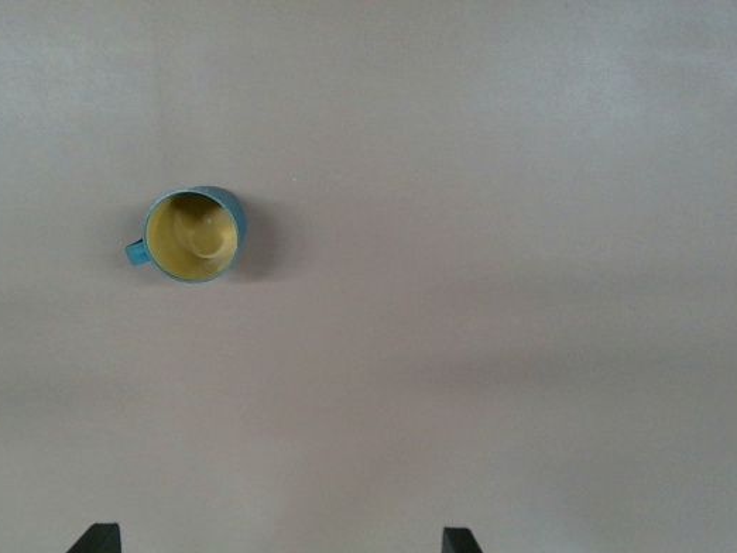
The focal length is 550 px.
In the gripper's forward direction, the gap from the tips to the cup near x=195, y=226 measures 41.5 cm.
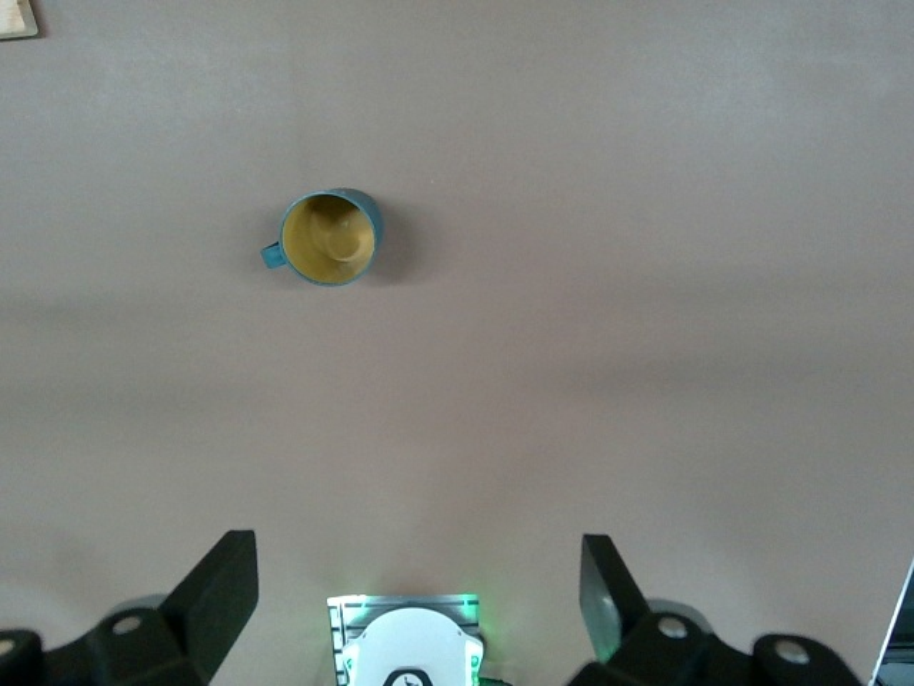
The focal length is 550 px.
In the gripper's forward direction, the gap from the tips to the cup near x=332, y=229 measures 41.5 cm.
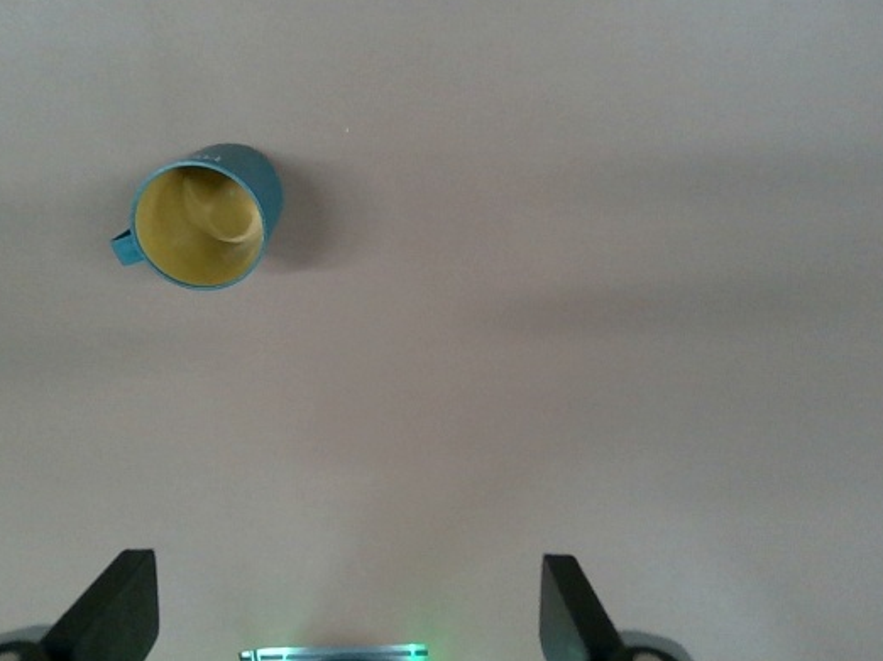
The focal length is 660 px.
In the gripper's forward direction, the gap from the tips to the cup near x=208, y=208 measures 34.1 cm.
